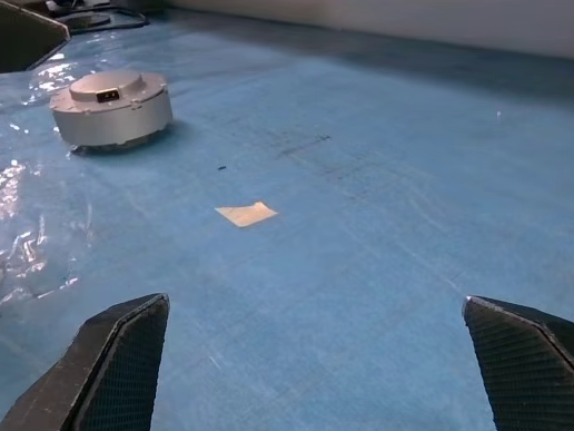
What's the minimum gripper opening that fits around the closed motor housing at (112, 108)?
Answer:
around 0.088 m
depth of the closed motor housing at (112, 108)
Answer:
around 0.316 m
